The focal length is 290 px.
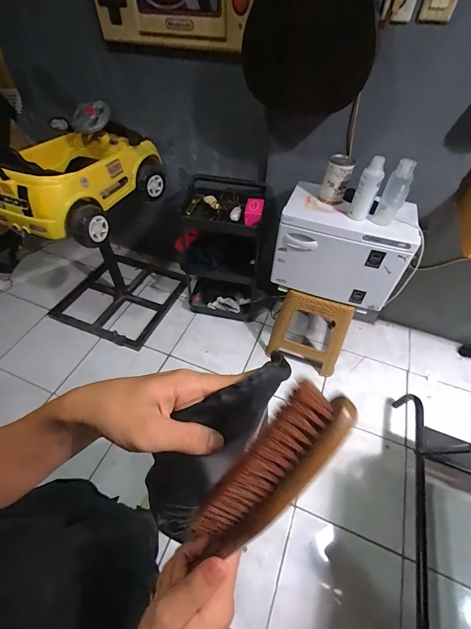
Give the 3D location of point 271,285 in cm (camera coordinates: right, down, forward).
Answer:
(19.5, -15.9, 157.8)

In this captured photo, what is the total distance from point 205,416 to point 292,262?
975mm

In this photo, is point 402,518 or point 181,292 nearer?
point 402,518

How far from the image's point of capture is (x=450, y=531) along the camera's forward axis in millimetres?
1088

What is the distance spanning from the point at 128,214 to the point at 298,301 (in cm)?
104.0

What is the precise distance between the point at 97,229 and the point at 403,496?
5.080 ft

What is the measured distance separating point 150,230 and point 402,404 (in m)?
1.653

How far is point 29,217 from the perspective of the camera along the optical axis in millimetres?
999

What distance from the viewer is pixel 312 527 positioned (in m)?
1.065

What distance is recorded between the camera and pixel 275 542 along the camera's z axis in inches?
39.78

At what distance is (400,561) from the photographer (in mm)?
1002

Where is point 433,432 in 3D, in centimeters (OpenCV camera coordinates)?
(77.4, 46.2, 112.5)

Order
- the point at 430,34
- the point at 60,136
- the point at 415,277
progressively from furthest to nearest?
the point at 415,277 → the point at 60,136 → the point at 430,34

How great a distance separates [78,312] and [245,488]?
176.2 cm

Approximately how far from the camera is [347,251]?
996 mm

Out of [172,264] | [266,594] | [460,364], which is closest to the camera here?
[266,594]

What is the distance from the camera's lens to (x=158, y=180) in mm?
1347

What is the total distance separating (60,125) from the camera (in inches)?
49.28

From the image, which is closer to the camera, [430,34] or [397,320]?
[430,34]

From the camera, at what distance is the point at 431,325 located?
158.5 centimetres

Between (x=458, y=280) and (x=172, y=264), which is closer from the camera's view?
(x=458, y=280)

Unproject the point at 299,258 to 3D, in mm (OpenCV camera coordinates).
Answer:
(243, -211, 1097)

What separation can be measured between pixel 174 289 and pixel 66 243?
855mm
